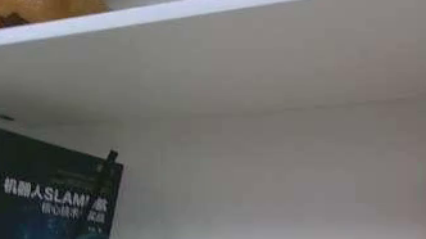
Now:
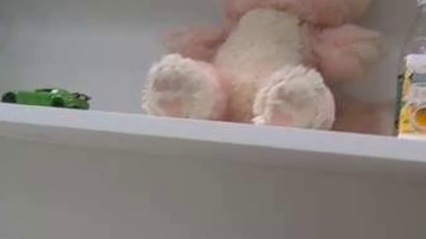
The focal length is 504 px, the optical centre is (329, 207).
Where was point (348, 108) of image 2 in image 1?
out of view
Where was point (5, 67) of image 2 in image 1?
out of view
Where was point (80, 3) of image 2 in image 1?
[249, 205]
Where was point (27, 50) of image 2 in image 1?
out of view
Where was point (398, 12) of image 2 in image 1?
out of view
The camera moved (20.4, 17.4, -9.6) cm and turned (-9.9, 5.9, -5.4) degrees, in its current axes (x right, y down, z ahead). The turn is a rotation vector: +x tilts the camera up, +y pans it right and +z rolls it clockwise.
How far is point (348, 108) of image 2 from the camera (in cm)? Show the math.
Same point in image 1: out of view, so can't triangulate
Depth ≈ 60.8 cm
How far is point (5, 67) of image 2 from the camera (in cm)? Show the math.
Same point in image 1: out of view, so can't triangulate
Depth ≈ 76.4 cm
